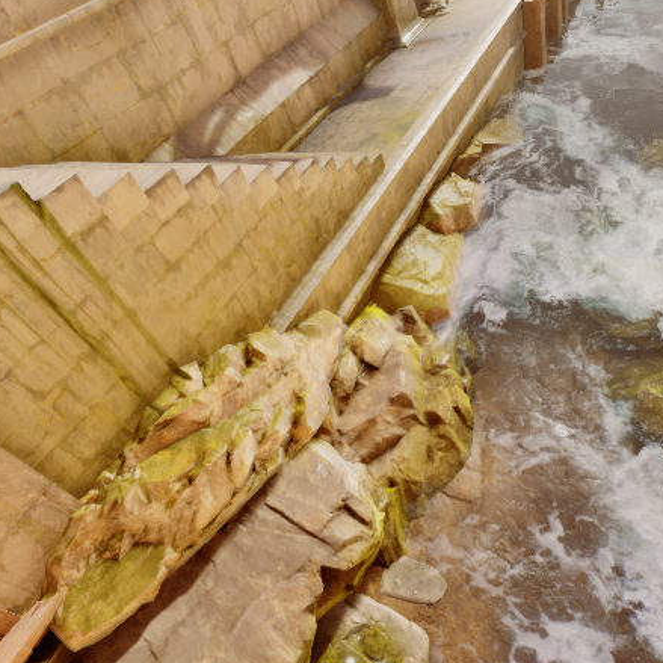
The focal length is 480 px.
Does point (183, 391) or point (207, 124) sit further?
point (207, 124)

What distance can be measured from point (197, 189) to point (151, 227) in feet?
1.86

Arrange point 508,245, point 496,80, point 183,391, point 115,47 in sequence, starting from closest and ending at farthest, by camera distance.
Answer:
point 183,391 → point 115,47 → point 508,245 → point 496,80

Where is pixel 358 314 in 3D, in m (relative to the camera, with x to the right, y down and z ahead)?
(0.37, -0.25, 6.52)

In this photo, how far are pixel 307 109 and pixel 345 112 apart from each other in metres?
0.72

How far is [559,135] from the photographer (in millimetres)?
10322

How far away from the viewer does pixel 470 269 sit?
7399 millimetres

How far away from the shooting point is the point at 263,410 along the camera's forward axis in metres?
4.67

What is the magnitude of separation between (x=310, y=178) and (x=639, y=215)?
531 cm

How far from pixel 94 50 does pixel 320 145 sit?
3.67 meters

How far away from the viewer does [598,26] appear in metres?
13.3

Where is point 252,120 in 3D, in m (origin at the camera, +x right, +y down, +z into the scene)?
(-1.28, -3.46, 7.55)

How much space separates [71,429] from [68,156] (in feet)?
12.1

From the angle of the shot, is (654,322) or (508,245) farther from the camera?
(508,245)

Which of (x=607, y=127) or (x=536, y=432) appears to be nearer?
(x=536, y=432)

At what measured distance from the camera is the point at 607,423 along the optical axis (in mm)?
5355

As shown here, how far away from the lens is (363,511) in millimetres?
4636

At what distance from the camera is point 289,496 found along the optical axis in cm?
468

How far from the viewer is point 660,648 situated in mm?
4180

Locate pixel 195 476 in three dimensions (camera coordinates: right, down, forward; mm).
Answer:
(-1117, 1168, 4123)

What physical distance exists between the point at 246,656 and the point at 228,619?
0.28 meters

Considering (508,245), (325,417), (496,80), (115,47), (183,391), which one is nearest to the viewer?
(183,391)

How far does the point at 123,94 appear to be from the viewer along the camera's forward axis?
19.9 feet
